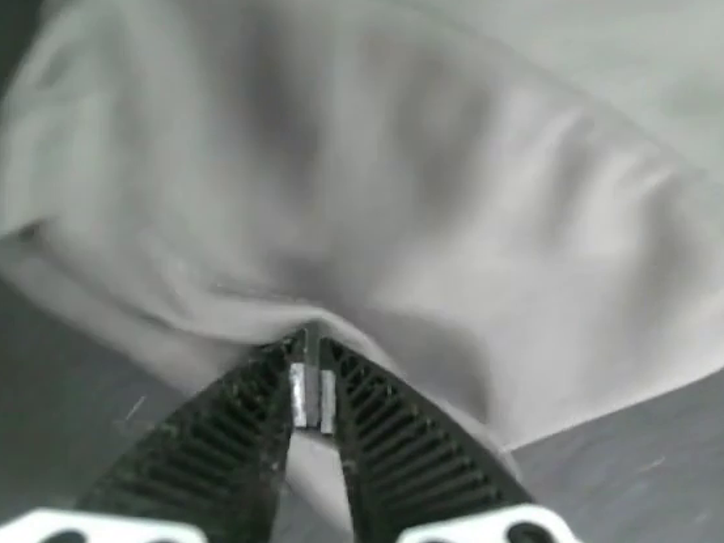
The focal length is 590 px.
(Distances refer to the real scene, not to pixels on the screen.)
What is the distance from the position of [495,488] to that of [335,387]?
3.8 centimetres

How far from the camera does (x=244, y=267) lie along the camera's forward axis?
0.128 metres

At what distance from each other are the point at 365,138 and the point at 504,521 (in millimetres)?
73

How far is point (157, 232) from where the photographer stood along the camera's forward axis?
125mm

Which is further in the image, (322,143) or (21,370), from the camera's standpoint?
(21,370)

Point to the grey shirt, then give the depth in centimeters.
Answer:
[449,215], 12.4 centimeters

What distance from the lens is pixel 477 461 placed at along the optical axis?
93 mm

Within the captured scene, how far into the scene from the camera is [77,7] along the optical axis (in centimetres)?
10.6

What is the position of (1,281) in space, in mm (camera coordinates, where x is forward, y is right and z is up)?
(140, -87, -3)

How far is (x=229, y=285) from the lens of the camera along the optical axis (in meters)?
0.129

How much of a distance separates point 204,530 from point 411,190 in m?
0.074

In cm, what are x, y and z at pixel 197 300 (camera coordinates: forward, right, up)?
(13.0, -3.6, -0.6)

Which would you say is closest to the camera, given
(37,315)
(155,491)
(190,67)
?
(155,491)

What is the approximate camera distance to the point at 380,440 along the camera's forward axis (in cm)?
9.9

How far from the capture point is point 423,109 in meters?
0.117

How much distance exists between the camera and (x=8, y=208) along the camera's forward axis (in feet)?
0.401

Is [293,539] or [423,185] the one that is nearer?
[423,185]

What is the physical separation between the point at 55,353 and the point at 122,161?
0.060m
